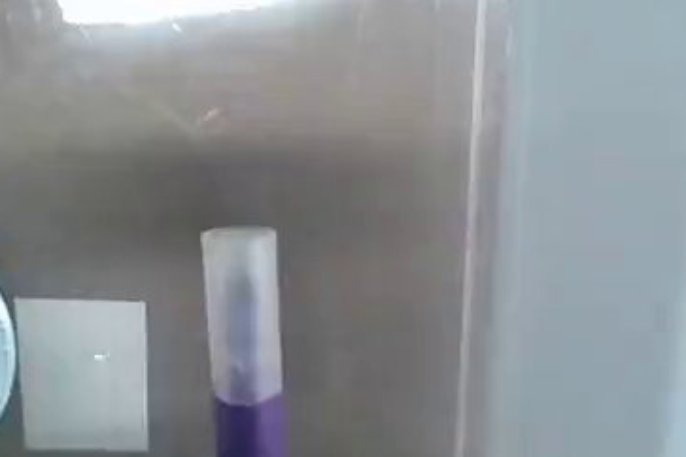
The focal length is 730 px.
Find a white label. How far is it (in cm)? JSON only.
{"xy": [80, 371], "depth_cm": 20.4}
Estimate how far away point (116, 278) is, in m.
0.198
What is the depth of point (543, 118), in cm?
19.4
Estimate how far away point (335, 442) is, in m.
0.214
